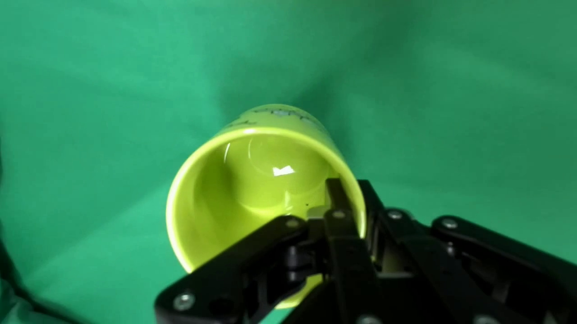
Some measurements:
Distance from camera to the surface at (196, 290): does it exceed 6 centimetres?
yes
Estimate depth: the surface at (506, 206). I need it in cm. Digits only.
29.1
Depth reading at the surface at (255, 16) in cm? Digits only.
23.7
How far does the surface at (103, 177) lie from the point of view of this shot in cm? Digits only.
28.7
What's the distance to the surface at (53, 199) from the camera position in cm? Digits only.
29.6
